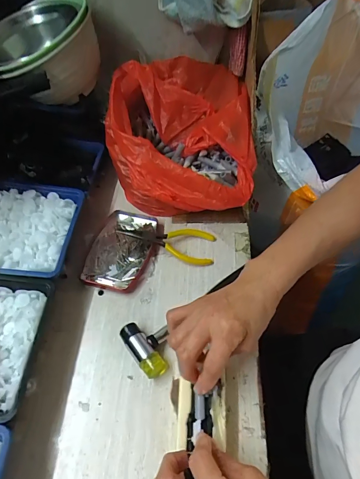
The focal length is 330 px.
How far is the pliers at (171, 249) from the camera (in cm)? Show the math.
Edge pixels: (117, 228), (215, 240)
Real size across the line of sight ≈ 13.3 cm
Apparent size = √((215 − 117)² + (240 − 228)²) = 99 px
Distance = focal length × real size / apparent size = 330 × 13.3 / 99 = 44.3 cm
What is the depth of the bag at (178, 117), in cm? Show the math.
Edge pixels: (179, 56), (179, 214)
Real size across the line of sight ≈ 24.1 cm
Apparent size = 214 − 56 = 158 px
Distance = focal length × real size / apparent size = 330 × 24.1 / 158 = 50.3 cm
